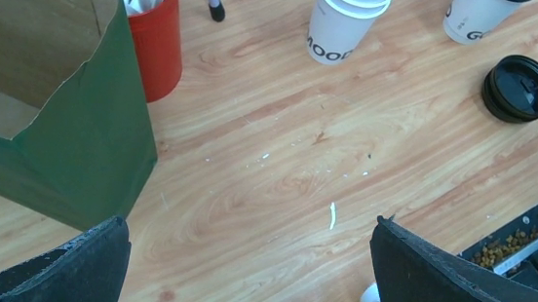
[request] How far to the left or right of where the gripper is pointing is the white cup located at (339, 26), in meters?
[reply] Relative to the jaws, the side-to-side position of the white cup located at (339, 26) is 0.10 meters right.
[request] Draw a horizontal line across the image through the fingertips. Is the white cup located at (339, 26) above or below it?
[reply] The white cup located at (339, 26) appears above the fingertips in the image.
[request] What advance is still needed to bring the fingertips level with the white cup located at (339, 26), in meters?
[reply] To be level with the white cup located at (339, 26), the gripper must still advance 0.37 meters.
